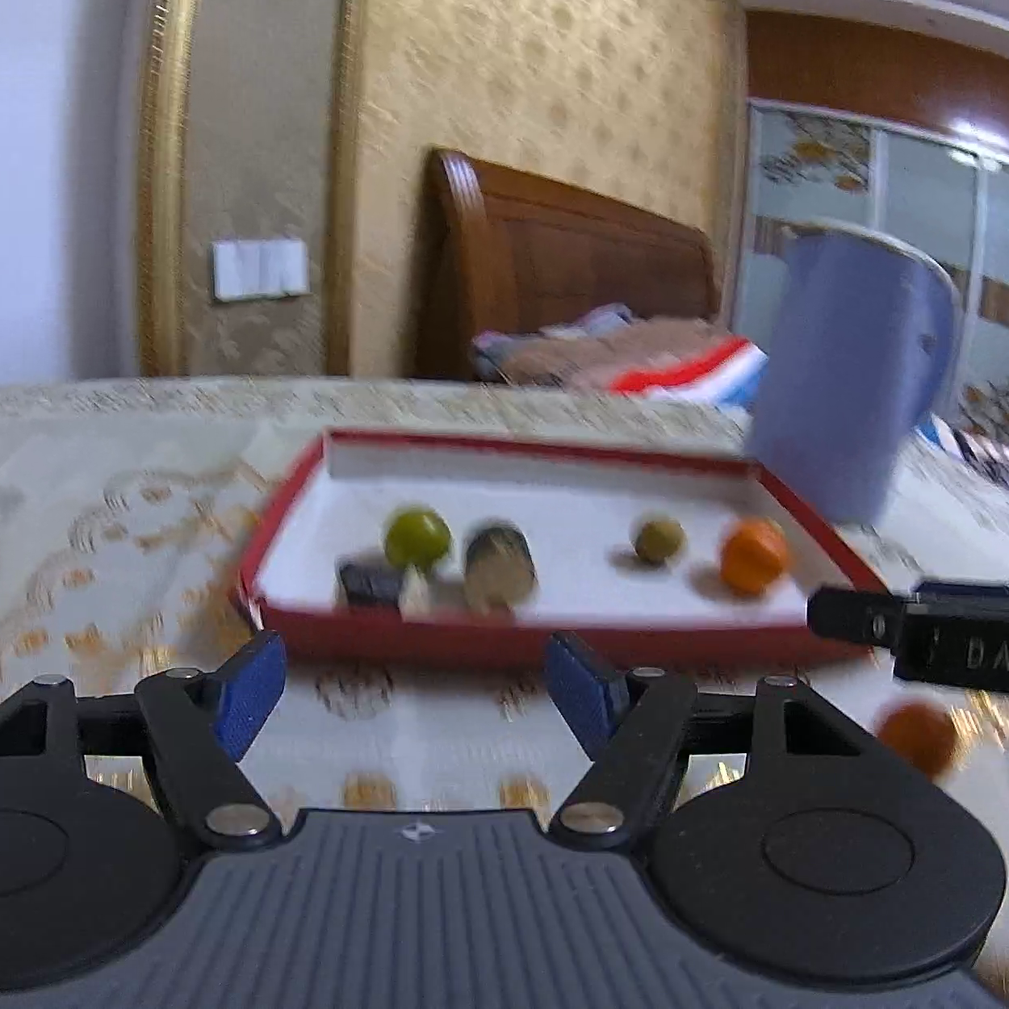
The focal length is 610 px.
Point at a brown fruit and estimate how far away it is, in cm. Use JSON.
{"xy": [658, 539], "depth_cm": 31.9}
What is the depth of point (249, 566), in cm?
25.6
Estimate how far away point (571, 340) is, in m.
1.330
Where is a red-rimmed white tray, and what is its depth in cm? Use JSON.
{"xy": [503, 646], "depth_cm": 23.6}
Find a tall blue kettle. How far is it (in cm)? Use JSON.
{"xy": [850, 380], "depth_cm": 37.3}
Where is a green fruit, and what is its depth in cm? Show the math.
Location: (416, 535)
Edges: (385, 534), (452, 545)
Span in the image = √((452 − 385)² + (545 − 534)²) = 68 px
True span ≈ 3.4 cm
Depth = focal length × true span ÷ span in the image = 610 × 3.4 ÷ 68 = 30.5 cm
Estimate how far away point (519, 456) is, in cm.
40.8
